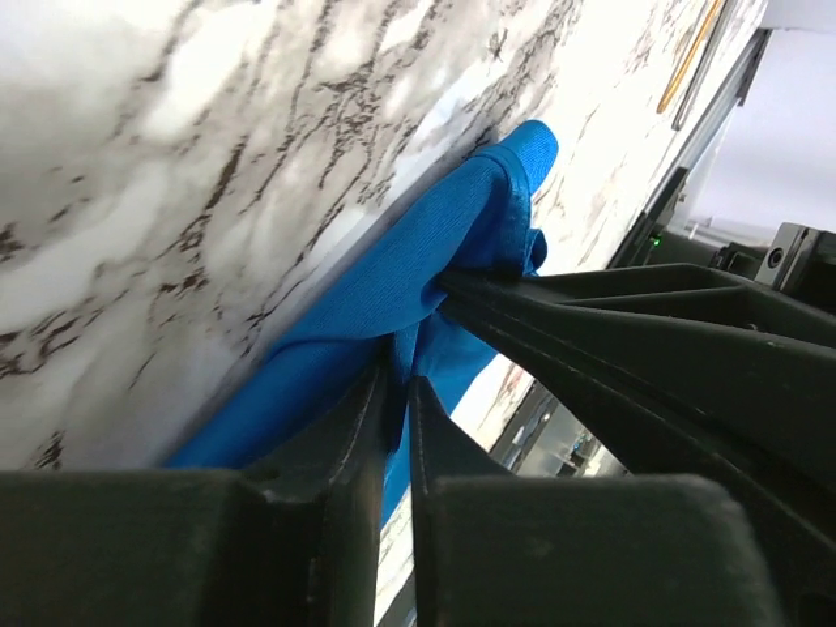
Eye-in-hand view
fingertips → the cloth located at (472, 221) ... 5.1 centimeters
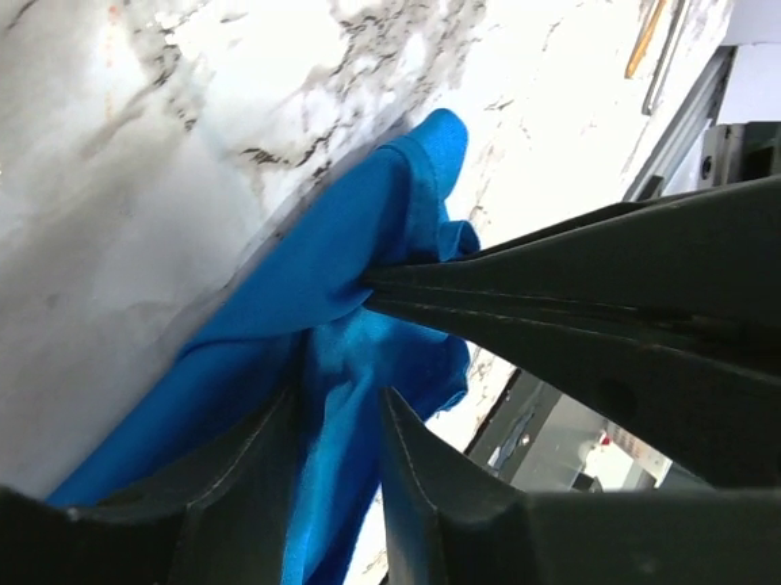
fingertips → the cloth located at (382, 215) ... 5.2 centimeters
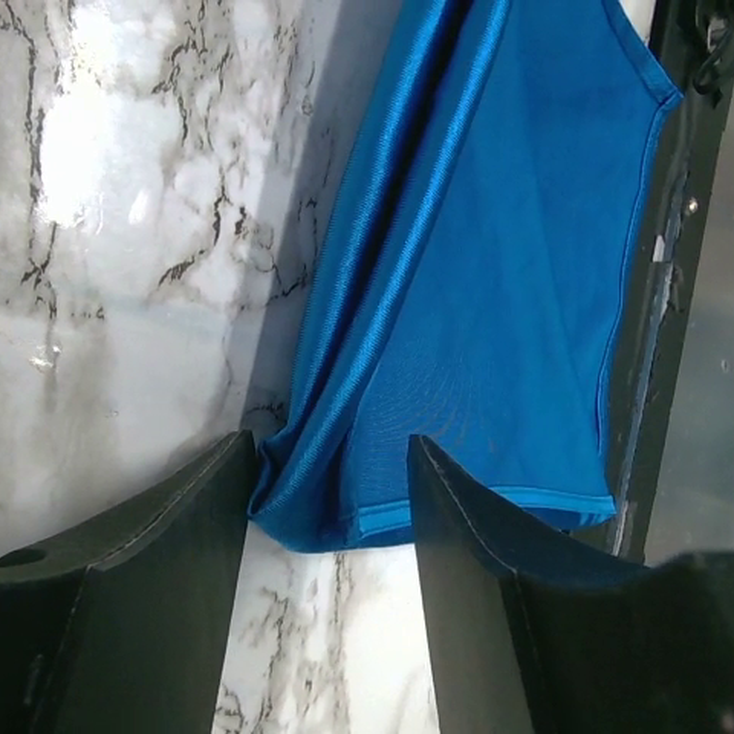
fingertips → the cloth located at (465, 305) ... 8.3 centimeters
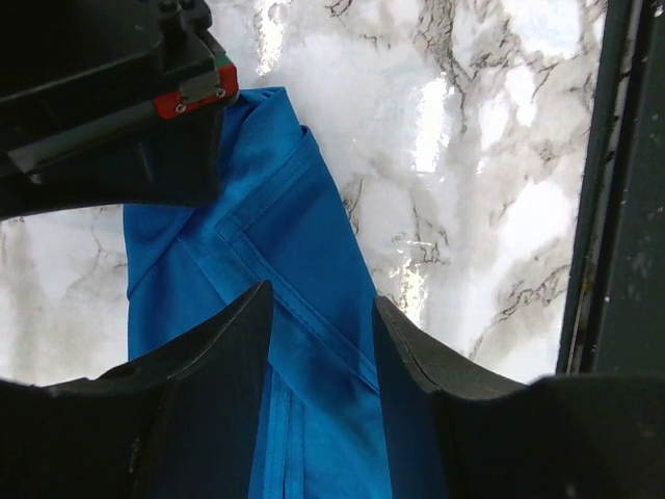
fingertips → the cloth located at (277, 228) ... 4.1 centimeters
